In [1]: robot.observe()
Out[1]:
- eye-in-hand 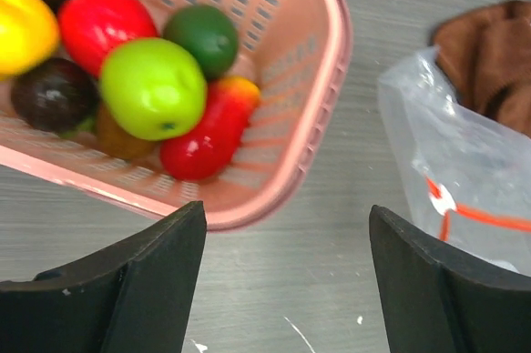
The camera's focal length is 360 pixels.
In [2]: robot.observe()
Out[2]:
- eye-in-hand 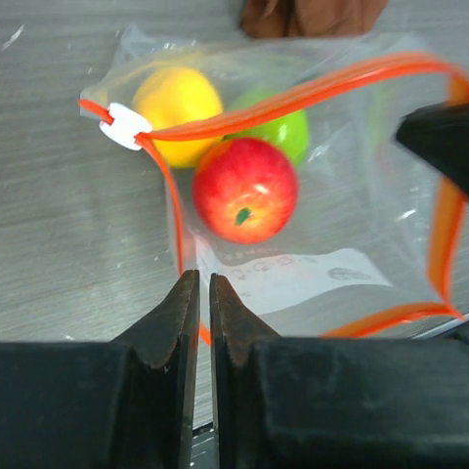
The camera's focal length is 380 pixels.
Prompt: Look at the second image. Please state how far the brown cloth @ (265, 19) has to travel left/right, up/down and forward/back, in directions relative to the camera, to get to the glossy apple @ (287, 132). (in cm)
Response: 0.9 cm to the right, 12.6 cm down, 5.8 cm back

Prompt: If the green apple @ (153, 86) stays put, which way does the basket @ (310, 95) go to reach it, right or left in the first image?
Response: Left

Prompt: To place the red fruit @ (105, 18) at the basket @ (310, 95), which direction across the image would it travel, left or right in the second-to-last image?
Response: Right

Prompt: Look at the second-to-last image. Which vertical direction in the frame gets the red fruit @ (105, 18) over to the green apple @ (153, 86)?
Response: Down

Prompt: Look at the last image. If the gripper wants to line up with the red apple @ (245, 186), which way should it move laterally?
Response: Right

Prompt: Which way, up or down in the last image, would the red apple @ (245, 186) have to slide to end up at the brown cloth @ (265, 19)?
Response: Up

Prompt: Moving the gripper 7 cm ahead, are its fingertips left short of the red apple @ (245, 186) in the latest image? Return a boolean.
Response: True

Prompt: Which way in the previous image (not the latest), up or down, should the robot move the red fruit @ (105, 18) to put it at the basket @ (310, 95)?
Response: Down

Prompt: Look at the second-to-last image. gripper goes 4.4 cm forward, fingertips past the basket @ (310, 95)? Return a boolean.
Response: False

